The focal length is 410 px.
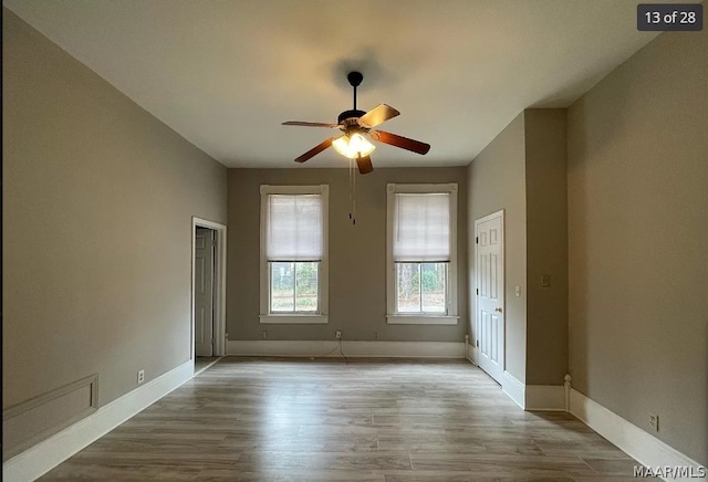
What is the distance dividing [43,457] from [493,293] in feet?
14.8

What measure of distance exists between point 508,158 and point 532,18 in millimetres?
2033

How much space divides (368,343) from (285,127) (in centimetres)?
346

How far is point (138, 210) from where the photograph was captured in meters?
4.06

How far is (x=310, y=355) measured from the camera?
20.9 ft

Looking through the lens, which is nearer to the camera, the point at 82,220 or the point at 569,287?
the point at 82,220

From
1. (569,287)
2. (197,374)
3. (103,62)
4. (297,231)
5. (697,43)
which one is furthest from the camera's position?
(297,231)

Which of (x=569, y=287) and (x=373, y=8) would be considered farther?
(x=569, y=287)

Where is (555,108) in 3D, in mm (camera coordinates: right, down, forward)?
(1999, -1309, 4090)

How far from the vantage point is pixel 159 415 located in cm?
396

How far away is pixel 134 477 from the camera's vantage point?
2.88m

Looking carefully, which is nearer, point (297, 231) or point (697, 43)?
point (697, 43)

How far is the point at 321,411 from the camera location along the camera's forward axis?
158 inches

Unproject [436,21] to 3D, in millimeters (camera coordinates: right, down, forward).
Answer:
(543, -1446, 2721)

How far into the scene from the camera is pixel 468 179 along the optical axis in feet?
20.5

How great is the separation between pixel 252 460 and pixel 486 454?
177 centimetres

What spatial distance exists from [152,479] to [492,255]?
407 cm

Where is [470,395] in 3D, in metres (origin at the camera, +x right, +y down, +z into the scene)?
(1.27, 1.68, 4.50)

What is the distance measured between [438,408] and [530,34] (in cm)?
335

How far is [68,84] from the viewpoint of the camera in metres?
3.14

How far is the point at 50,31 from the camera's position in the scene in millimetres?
2848

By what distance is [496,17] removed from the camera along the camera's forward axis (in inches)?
105

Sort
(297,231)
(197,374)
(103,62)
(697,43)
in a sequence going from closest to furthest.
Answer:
(697,43) < (103,62) < (197,374) < (297,231)
